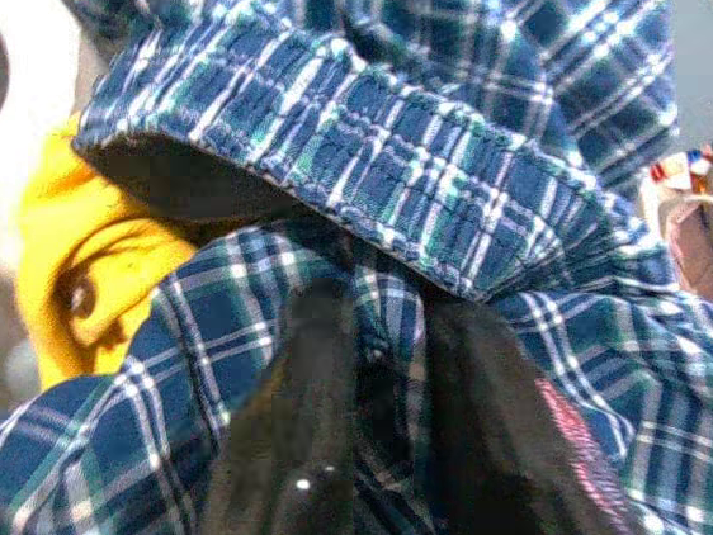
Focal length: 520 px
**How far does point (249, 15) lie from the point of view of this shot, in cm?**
8.8

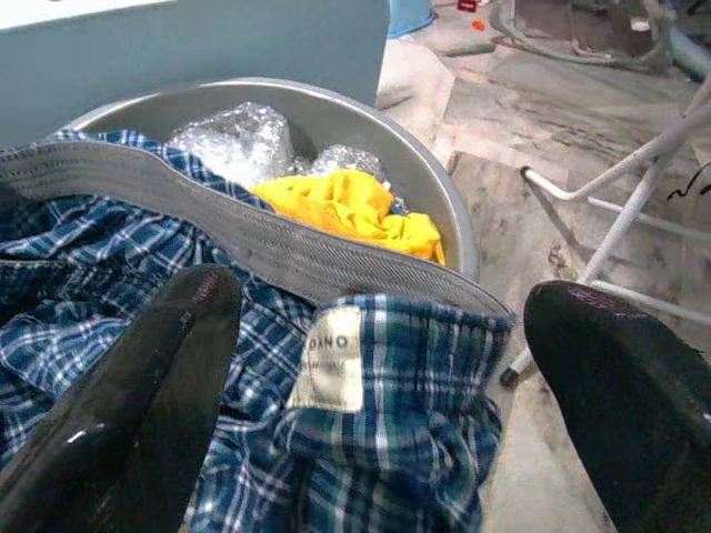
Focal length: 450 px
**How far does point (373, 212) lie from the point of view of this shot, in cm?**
33.0

